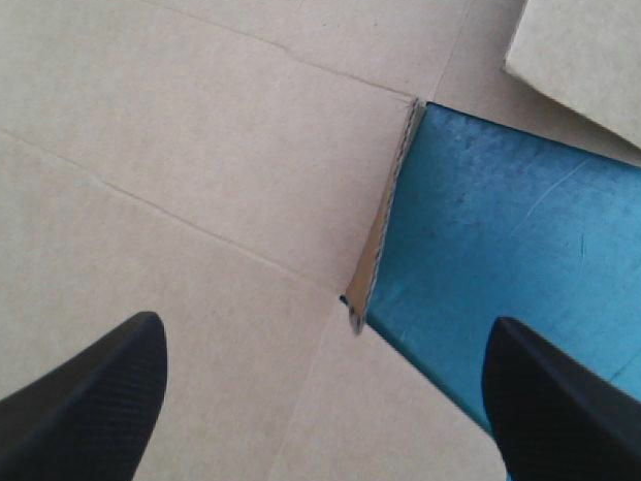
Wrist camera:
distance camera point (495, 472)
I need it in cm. Looks like 23.6 centimeters.
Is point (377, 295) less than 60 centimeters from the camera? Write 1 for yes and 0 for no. 1
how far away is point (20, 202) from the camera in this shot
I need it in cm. Maybe 30.8 centimeters.
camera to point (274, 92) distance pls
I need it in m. The depth is 0.258 meters.
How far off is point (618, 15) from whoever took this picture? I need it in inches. Estimated at 8.4 inches.
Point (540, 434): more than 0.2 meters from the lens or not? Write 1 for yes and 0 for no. 0
